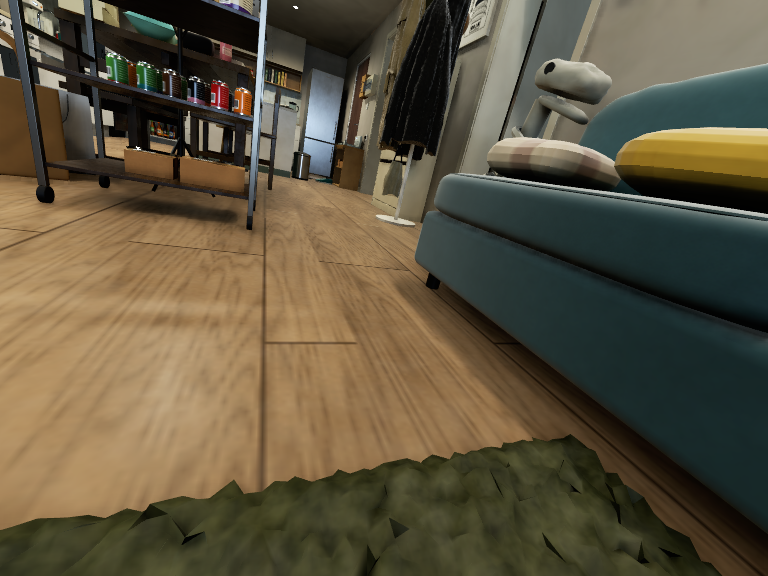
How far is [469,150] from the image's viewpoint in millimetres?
2343

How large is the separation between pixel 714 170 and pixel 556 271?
259 millimetres

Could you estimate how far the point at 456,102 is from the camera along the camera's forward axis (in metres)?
2.520

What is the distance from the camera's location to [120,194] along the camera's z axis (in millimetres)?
1434

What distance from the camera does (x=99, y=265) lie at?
745mm

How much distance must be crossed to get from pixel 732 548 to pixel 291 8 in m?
6.504

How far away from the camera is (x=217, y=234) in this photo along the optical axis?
118.3 cm

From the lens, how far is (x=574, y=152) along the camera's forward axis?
76.6 cm

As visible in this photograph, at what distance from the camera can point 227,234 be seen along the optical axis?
121.1 cm

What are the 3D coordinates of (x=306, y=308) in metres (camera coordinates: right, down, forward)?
(-0.194, 0.051, 0.770)

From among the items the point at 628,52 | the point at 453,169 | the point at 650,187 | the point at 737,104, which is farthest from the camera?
the point at 453,169

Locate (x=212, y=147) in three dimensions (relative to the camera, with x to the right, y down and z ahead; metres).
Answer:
(-2.244, -1.839, 4.030)

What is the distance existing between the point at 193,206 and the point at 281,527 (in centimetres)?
162.2

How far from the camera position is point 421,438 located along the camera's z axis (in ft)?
1.507

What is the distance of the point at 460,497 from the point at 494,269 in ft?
1.671

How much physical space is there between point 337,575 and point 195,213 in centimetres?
152.4

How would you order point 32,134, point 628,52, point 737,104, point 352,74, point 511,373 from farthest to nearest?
point 352,74
point 628,52
point 32,134
point 737,104
point 511,373

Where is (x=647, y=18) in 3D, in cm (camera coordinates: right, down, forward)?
(108.6, -111.0, 126.9)

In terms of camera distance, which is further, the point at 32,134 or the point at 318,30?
the point at 318,30

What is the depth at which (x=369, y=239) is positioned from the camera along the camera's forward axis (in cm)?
170.3

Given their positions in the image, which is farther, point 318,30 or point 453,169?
point 318,30

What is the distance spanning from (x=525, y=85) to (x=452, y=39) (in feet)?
2.173

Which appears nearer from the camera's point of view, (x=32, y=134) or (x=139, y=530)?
(x=139, y=530)
